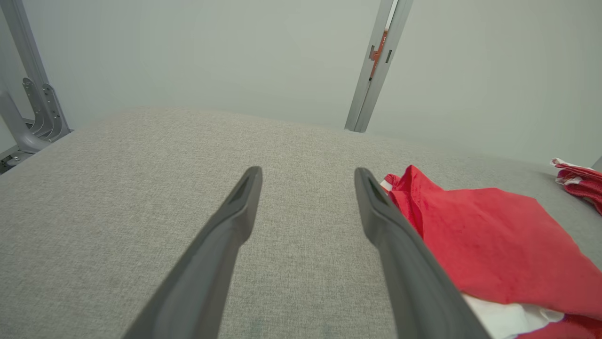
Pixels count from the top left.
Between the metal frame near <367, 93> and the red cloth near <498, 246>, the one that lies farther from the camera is the metal frame.
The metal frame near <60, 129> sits 0.74 meters from the camera.
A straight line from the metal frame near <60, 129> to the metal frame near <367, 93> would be 1.03 meters long.
